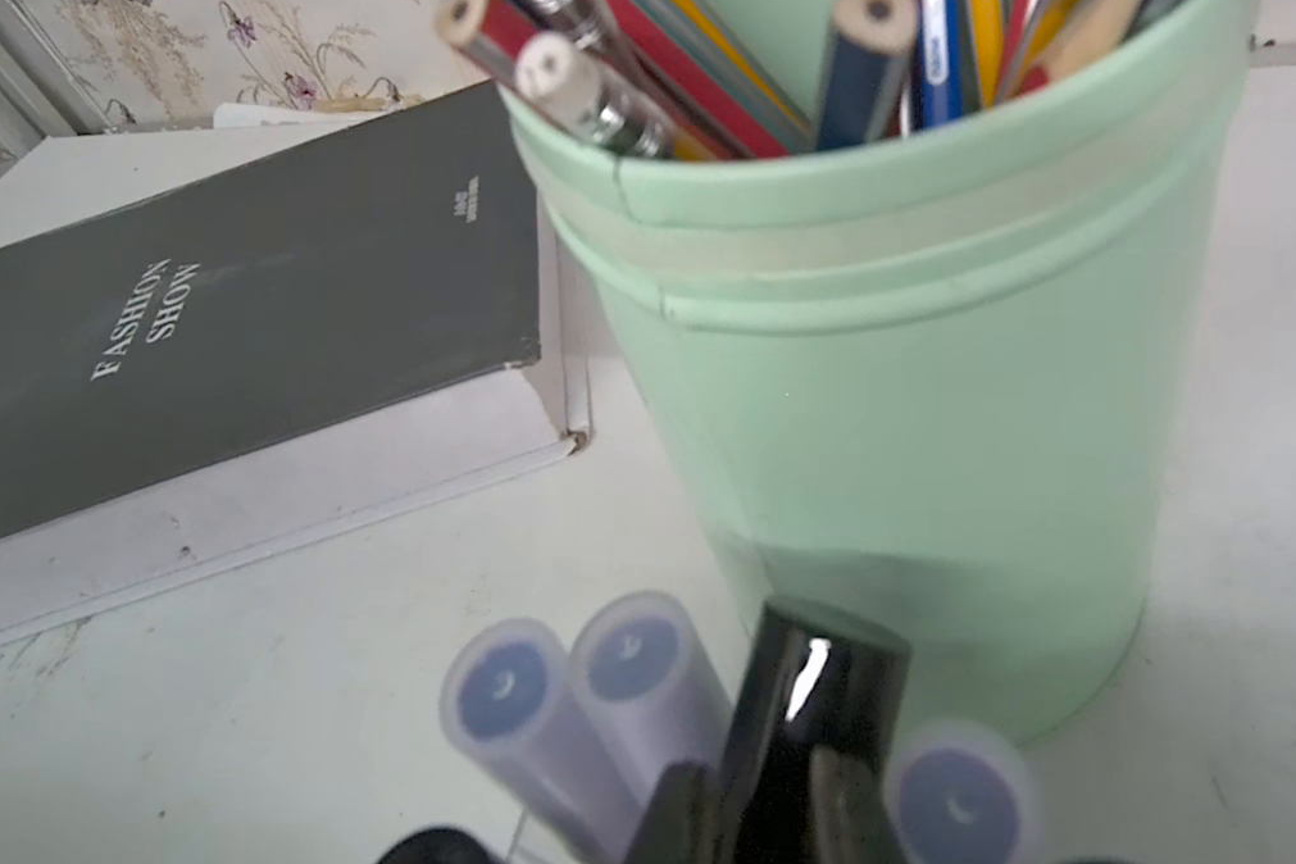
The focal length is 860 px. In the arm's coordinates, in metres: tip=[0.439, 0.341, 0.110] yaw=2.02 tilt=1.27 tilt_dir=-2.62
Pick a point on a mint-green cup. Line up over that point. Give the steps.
Mint-green cup: at (904, 317)
Going straight down, the gripper lands at: (751, 806)
Offset right in the picture ≈ 0.024 m
Offset up in the picture ≈ 0.036 m
Picture right, in the arm's axes = (cos(yaw), sin(yaw)) = (cos(2.02), sin(2.02)) = (-0.434, 0.901)
Picture up, in the arm's axes = (-sin(yaw), cos(yaw)) = (-0.901, -0.434)
Move = offset right · picture right + offset up · picture up = 0.024 · (-0.434, 0.901) + 0.036 · (-0.901, -0.434) = (-0.043, 0.006) m
New position = tip + move = (0.439, 0.341) + (-0.043, 0.006) = (0.396, 0.347) m
Length of the move = √((-0.043)² + 0.006²) = 0.043 m
Lined up before moving (within 0.02 m)? 0.043 ≥ 0.02, so no
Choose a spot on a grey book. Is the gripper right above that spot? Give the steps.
Grey book: at (254, 360)
Going straight down, the gripper lands at: (751, 806)
Offset right in the picture ≈ -0.175 m
Offset up in the picture ≈ 0.150 m
Picture right, in the arm's axes = (cos(yaw), sin(yaw)) = (cos(2.02), sin(2.02)) = (-0.434, 0.901)
Picture up, in the arm's axes = (-sin(yaw), cos(yaw)) = (-0.901, -0.434)
Move = offset right · picture right + offset up · picture up = -0.175 · (-0.434, 0.901) + 0.150 · (-0.901, -0.434) = (-0.059, -0.223) m
New position = tip + move = (0.439, 0.341) + (-0.059, -0.223) = (0.380, 0.118) m
Length of the move = √((-0.059)² + (-0.223)²) = 0.231 m
Lined up (within 0.02 m)? 0.231 ≥ 0.02, so no
